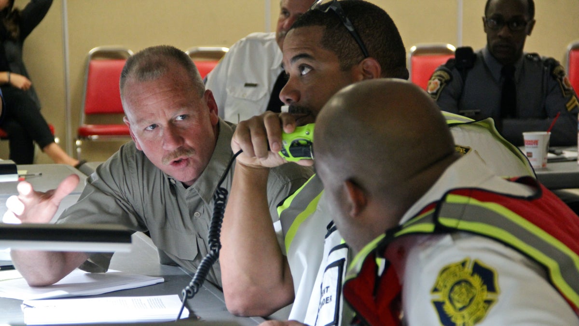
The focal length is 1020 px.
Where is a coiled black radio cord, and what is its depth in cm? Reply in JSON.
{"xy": [211, 240], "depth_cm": 182.5}
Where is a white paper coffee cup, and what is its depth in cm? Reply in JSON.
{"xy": [536, 147], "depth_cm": 273.7}
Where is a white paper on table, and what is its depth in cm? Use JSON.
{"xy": [103, 309], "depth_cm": 173.4}
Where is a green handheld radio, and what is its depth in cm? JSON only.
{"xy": [298, 144], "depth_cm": 169.7}
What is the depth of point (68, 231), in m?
1.196
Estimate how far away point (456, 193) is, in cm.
128.2
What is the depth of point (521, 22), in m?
3.479
